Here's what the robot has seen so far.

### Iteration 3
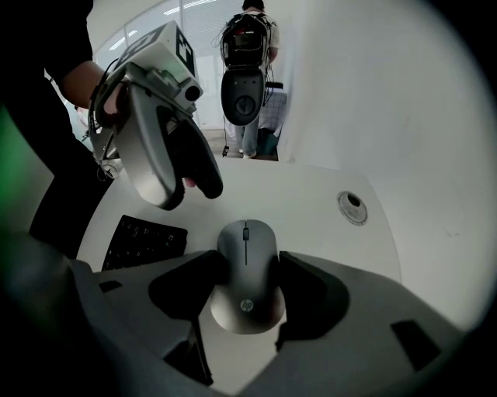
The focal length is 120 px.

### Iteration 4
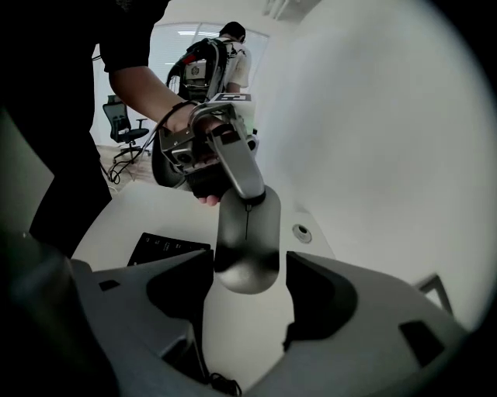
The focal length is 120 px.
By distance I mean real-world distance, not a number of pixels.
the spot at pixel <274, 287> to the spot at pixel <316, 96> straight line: 76.9 centimeters.
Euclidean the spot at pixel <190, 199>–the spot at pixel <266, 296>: 27.2 centimeters.
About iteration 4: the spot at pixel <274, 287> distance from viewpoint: 18.4 centimeters.
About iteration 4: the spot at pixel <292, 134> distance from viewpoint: 64.5 centimeters.
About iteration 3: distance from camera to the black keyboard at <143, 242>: 10.6 centimeters.
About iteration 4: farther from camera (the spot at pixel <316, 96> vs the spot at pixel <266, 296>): The spot at pixel <316, 96>.
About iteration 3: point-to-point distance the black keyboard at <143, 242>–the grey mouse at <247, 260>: 12.3 centimeters.
